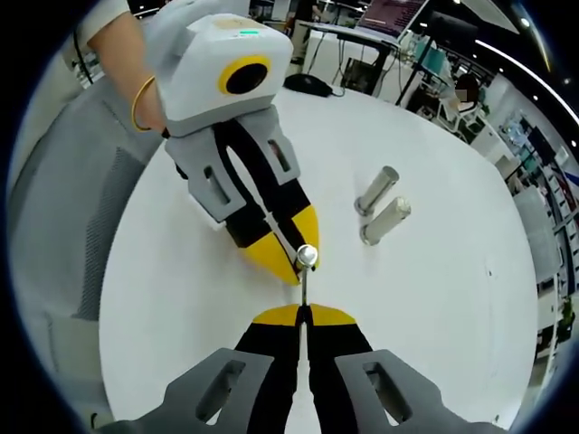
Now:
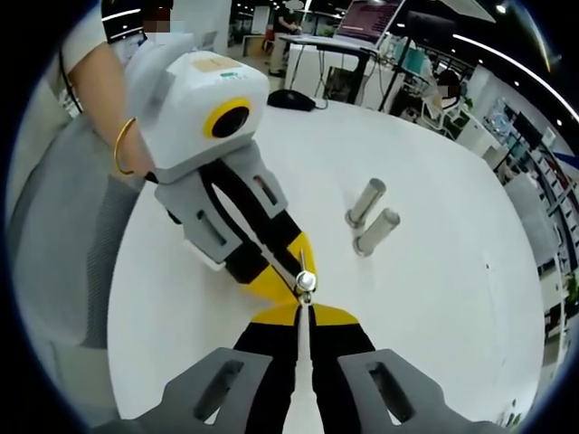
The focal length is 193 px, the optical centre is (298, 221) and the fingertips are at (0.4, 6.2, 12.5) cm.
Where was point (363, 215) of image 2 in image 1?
[372, 203]
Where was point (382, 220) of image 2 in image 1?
[392, 209]
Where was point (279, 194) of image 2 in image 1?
[292, 162]
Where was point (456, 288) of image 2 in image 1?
[458, 290]
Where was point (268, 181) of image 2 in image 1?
[282, 147]
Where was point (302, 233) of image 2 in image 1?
[310, 206]
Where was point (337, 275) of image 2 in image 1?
[341, 261]
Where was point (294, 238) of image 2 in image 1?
[301, 209]
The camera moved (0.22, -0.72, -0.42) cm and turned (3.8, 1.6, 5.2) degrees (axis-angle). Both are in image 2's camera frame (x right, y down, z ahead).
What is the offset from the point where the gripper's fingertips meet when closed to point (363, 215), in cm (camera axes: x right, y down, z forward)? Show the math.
Same point in image 1: (372, 203)
Lens distortion: small
With the camera's turn undone = (372, 203) rotated by (-3.8, -1.6, -5.2) degrees = (364, 210)
Shift in y = 210 - 215 = -5 px, too small to triangulate
Depth by eye: about 20.7 cm
Right of the camera: about 7.3 cm
Down from the camera: about -0.6 cm
From the fingertips = (right, down, depth) - fingertips = (7.3, -0.6, 20.7) - (0.4, 6.2, 12.5) = (6.9, -6.8, 8.2) cm
If I closed now, would that point be between the fingertips? no
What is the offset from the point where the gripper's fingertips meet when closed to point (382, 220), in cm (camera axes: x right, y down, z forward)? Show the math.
Same point in image 1: (392, 209)
Lens distortion: small
With the camera's turn undone = (392, 209) rotated by (-3.8, -1.6, -5.2) degrees = (384, 214)
Shift in y = 214 - 220 = -6 px, too small to triangulate
Depth by eye: about 16.1 cm
Right of the camera: about 7.5 cm
Down from the camera: about -0.1 cm
From the fingertips = (right, down, depth) - fingertips = (7.5, -0.1, 16.1) - (0.4, 6.2, 12.5) = (7.1, -6.3, 3.6) cm
If I closed now, would that point be between the fingertips? no
